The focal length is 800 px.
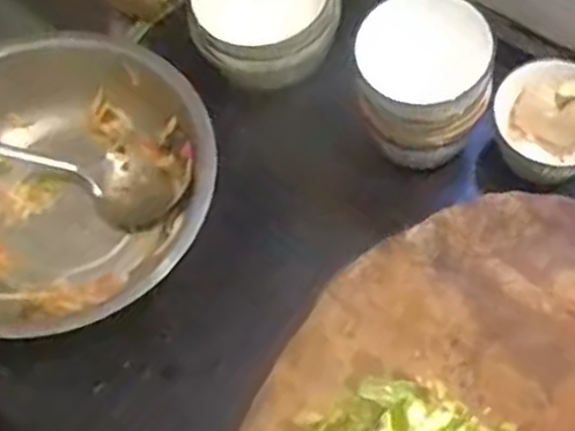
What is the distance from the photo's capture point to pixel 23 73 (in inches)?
29.01

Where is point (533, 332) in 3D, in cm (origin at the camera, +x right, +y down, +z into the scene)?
(18.2, 8.6, 57.4)

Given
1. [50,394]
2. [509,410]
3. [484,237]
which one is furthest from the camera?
[50,394]

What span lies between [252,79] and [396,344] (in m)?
0.300

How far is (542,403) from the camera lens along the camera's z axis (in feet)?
1.801

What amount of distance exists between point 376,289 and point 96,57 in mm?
348

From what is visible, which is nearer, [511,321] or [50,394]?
[511,321]

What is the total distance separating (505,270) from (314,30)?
292mm

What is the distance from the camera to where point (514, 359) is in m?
0.567

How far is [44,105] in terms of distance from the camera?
2.483 ft

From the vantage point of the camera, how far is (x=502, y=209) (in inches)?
24.46

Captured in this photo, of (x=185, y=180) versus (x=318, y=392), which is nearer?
(x=318, y=392)

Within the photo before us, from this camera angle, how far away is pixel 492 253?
0.606 metres

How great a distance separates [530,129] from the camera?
708 millimetres

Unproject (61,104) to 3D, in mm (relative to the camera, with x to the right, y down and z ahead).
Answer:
(-208, -103, 761)

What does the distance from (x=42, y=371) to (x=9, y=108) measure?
240mm

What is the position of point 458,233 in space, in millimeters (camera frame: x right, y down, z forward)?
(134, 15, 615)

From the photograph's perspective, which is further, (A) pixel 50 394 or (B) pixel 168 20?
(B) pixel 168 20

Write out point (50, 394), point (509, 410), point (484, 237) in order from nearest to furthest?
point (509, 410) → point (484, 237) → point (50, 394)

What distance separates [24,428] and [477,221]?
42.1cm

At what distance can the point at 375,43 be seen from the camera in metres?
0.632

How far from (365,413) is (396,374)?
3.6cm

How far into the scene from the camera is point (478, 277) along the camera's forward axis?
1.964ft
